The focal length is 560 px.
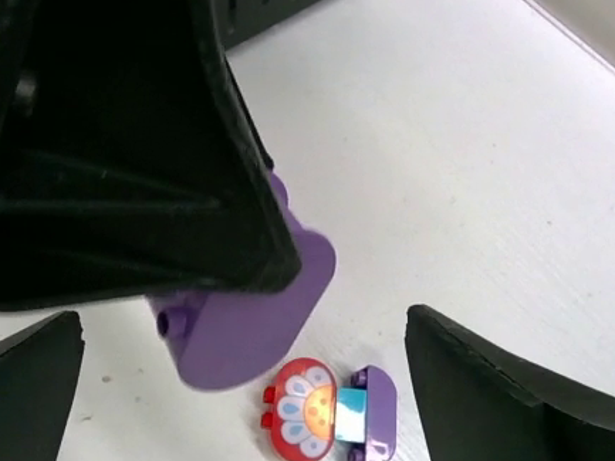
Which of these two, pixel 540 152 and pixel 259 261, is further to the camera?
pixel 540 152

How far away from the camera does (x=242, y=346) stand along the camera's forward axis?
164 millimetres

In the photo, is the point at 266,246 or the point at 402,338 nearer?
the point at 266,246

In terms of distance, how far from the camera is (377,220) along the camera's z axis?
430 millimetres

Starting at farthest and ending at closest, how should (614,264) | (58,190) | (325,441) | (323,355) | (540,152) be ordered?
(540,152) > (614,264) > (323,355) > (325,441) > (58,190)

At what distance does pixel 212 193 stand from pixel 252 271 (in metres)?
0.027

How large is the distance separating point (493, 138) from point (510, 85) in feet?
0.193

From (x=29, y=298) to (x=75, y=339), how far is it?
0.155 ft

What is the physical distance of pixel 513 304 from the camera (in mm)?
421

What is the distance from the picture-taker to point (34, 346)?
0.114 m

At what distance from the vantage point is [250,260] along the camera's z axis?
5.07 inches

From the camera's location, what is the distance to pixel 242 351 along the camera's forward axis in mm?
165

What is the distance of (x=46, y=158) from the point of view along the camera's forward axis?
9.2 centimetres

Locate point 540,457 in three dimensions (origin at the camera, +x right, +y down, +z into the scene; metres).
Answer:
(0.032, 0.032, 0.079)

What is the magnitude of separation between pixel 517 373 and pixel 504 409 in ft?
0.033

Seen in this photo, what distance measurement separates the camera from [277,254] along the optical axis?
0.131m

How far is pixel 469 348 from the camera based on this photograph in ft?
0.369

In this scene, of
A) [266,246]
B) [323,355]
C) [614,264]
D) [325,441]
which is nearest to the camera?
[266,246]

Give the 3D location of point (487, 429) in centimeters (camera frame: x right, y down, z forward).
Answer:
(3.1, 3.4, 9.7)

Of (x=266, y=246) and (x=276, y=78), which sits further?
(x=276, y=78)

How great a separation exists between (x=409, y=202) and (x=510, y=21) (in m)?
0.216

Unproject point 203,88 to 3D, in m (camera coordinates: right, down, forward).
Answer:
(-0.017, -0.024, 0.094)

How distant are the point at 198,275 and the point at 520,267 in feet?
1.179
